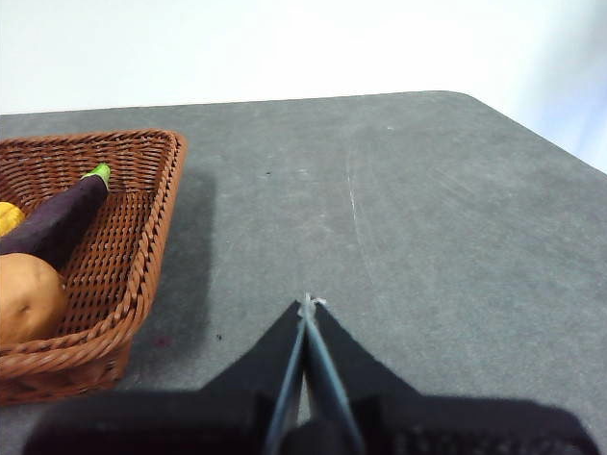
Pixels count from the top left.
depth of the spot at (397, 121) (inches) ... 26
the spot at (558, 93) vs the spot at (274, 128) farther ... spot at (558, 93)
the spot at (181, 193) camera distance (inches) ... 18
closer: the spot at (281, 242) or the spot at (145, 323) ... spot at (145, 323)
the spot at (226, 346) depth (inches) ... 11
